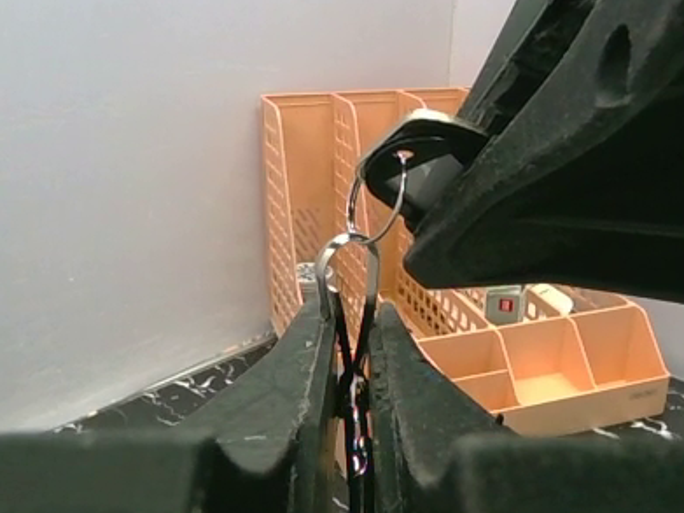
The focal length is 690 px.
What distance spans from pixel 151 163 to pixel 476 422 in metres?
0.649

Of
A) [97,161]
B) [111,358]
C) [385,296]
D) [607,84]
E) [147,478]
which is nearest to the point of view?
[147,478]

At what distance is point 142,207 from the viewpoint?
2.272ft

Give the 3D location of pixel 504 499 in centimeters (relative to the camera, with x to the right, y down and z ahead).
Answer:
(0.8, 1.1, 3.2)

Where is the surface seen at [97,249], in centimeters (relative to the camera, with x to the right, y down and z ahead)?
(-23.6, -0.7, 66.9)

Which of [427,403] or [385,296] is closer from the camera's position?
[427,403]

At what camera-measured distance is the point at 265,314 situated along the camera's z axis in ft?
2.733

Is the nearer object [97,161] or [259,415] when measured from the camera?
[259,415]

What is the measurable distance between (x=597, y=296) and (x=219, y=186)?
0.430m

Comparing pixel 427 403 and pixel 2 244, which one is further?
pixel 2 244

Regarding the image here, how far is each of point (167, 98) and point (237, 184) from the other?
0.126m

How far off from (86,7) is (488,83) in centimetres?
58.7

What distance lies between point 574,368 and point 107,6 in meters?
0.551

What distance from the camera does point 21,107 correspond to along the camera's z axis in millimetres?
593

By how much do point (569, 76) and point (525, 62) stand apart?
0.068 feet

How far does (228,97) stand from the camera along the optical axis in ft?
2.381

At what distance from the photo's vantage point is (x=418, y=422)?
0.265ft

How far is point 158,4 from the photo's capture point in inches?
25.57

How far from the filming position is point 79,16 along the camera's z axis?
60.5cm

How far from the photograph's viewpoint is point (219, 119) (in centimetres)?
72.6

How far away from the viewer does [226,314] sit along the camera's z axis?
793 mm

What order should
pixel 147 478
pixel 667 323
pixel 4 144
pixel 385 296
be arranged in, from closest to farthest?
pixel 147 478 → pixel 4 144 → pixel 667 323 → pixel 385 296

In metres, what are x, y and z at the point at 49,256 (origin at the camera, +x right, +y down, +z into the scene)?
(-0.269, 0.000, 0.640)
